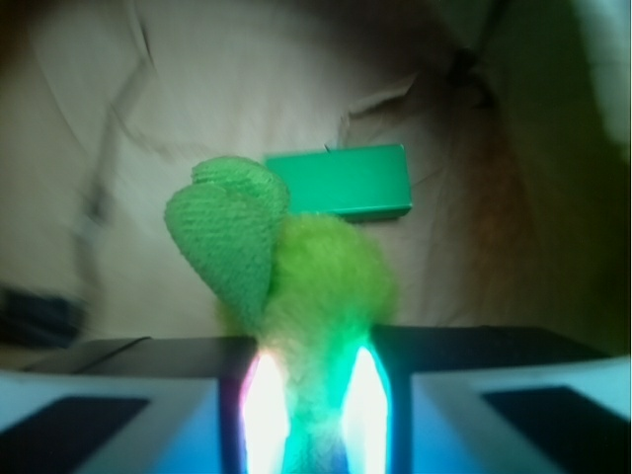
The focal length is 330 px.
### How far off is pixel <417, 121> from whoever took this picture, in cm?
About 16.8 centimetres.

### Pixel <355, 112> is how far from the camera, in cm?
About 16.7 centimetres from the camera.

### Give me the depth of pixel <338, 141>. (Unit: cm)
16.6 centimetres from the camera.

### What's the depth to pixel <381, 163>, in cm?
14.9 centimetres from the camera.

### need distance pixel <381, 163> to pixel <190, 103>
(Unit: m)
I'd say 0.102 metres.

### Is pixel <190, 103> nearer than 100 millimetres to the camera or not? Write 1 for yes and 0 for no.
0

